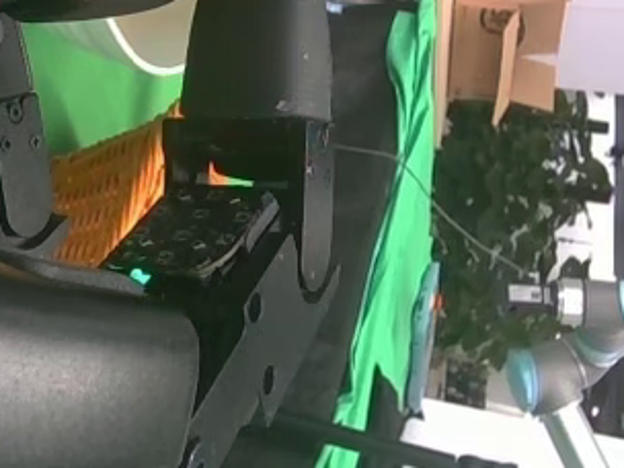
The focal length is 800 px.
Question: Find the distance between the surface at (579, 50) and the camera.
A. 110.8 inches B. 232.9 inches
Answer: A.

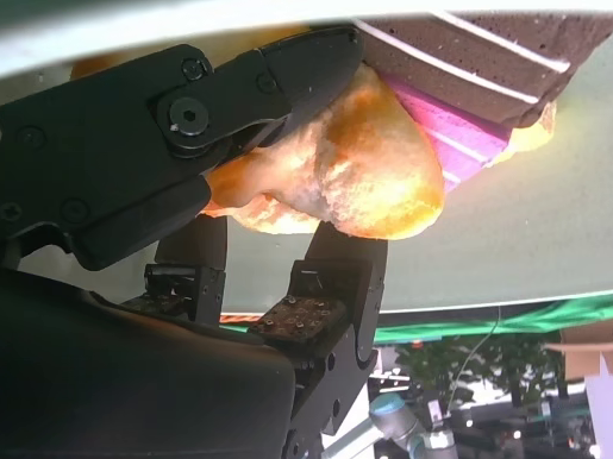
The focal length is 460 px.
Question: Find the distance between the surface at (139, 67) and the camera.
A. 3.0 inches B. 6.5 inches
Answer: A.

